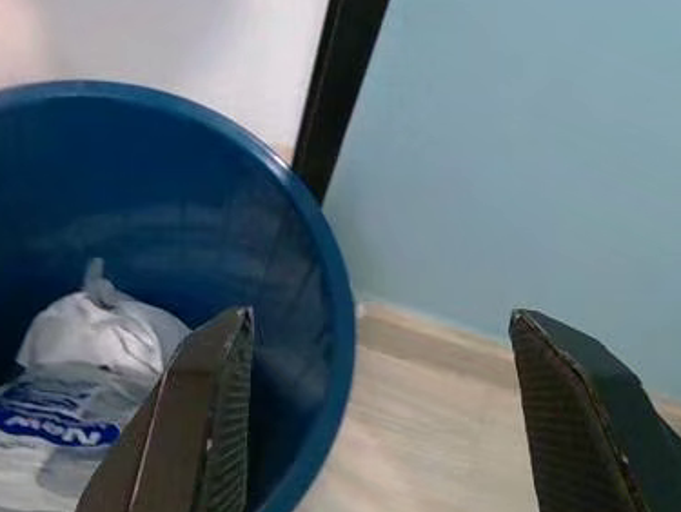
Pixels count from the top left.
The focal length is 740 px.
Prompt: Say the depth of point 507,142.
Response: 17.8 in

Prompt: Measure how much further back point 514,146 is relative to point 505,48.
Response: 2.5 in

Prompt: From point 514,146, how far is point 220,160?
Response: 7.3 in

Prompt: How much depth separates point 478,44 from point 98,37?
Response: 17.8 in

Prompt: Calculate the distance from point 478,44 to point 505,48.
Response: 0.6 in

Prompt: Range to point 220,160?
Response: 18.7 in

